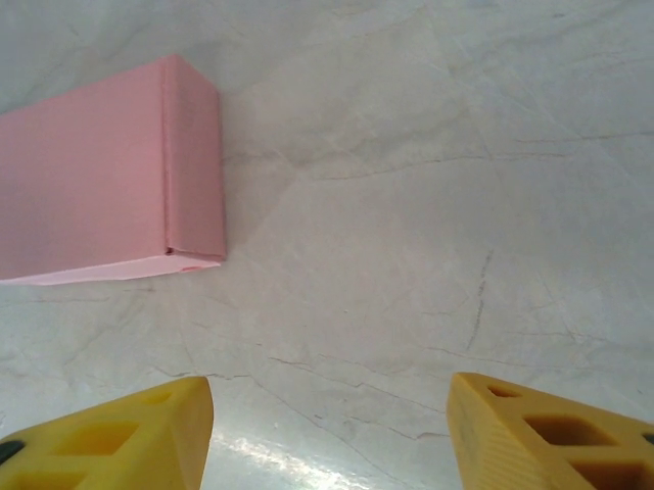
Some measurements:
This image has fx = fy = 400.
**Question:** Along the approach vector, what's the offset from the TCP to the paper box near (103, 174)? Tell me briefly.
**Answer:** Still 5.2 inches.

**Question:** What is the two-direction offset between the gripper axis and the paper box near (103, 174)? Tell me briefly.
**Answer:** Slide 4.5 inches left and 0.6 inches up.

